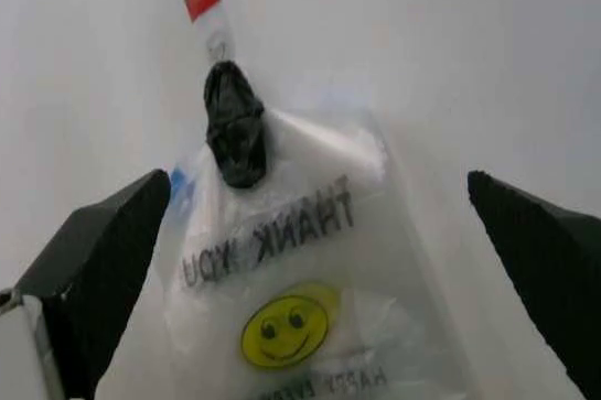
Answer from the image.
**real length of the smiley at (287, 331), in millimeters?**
Looks like 129 mm.

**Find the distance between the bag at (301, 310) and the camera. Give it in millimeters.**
420 mm, roughly.

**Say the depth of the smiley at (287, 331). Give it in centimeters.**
Approximately 42 cm.

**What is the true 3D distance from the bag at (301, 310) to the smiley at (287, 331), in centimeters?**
About 3 cm, straight-line.

